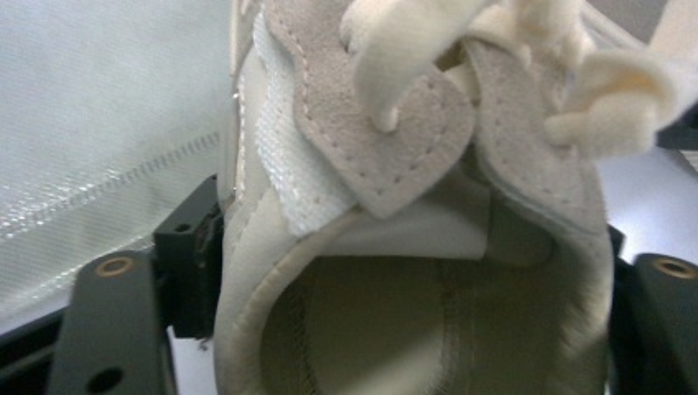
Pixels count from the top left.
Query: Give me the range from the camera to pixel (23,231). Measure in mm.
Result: 108
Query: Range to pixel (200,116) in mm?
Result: 117
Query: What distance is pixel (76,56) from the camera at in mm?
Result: 116
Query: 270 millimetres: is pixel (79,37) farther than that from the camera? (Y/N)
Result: N
